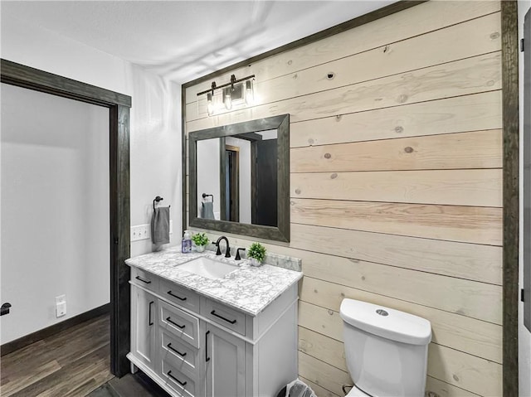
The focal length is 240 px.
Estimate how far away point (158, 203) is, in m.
2.104
